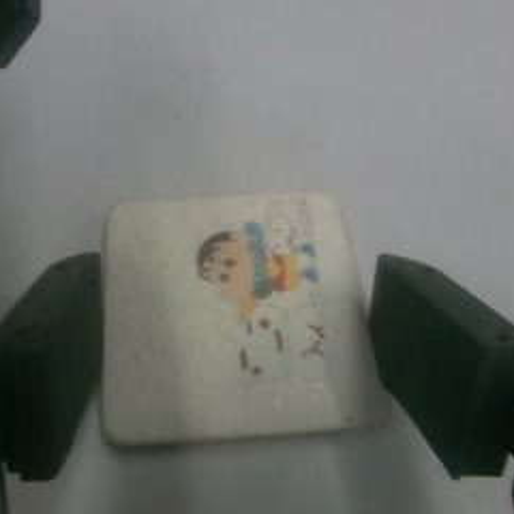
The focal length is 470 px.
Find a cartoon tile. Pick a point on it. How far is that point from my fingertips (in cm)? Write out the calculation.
Where the fingertips would meet: at (230, 283), depth ≈ 11.2 cm
Cartoon tile: at (240, 360), depth ≈ 10.7 cm
Ahead = object depth - fingertip depth = 10.7 - 11.2 = -0.5 cm
Right of the fingertips ≈ 0.2 cm
Down from the fingertips ≈ 1.7 cm
Straight-line distance = sqrt(ahead^2 + right^2 + down^2) = sqrt((-0.5)^2 + 0.2^2 + 1.7^2) = 1.8 cm
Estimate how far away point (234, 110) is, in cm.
14.8
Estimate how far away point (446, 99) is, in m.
0.15
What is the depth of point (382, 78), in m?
0.15
